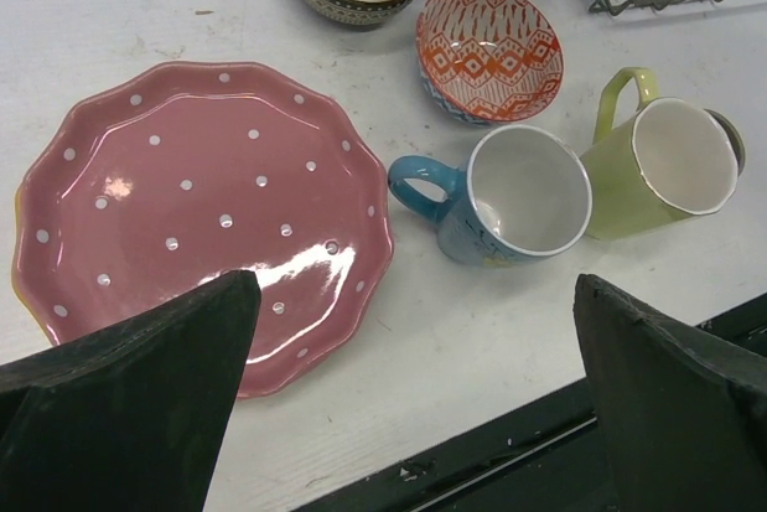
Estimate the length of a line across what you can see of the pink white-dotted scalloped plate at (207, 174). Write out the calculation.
Real span ~ 19.5 cm
Opposite edges: (31, 168), (386, 269)
Span in pixels = sqrt((386 - 31)**2 + (269 - 168)**2) = 369 px
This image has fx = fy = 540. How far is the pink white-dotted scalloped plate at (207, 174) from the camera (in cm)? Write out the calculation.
Distance = focal length * real span / span in pixels = 540 * 19.5 / 369 = 28.5 cm
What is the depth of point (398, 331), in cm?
37.5
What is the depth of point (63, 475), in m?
0.07
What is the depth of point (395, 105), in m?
0.42
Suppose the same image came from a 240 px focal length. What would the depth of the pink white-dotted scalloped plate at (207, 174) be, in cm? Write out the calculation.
Distance = focal length * real span / span in pixels = 240 * 19.5 / 369 = 12.7 cm
